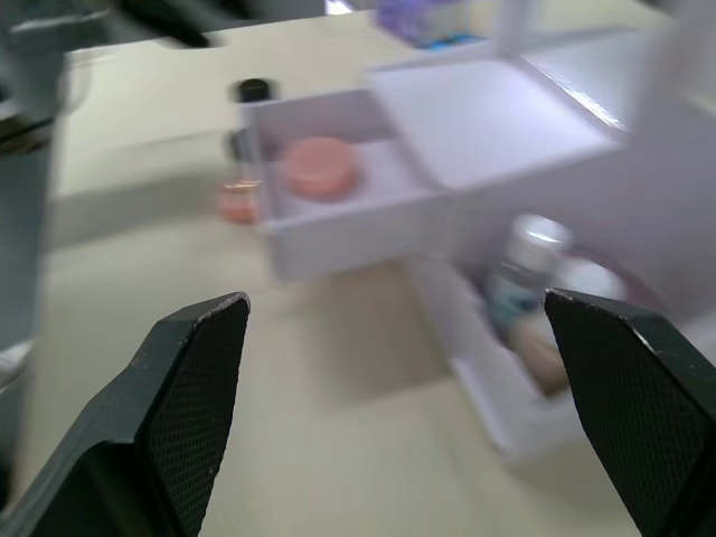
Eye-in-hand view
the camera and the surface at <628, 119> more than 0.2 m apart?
Yes
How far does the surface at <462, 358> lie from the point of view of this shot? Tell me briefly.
Somewhere near 0.292 m.
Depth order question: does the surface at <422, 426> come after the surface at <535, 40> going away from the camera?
No
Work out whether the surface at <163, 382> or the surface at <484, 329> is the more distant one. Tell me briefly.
My answer is the surface at <484, 329>.
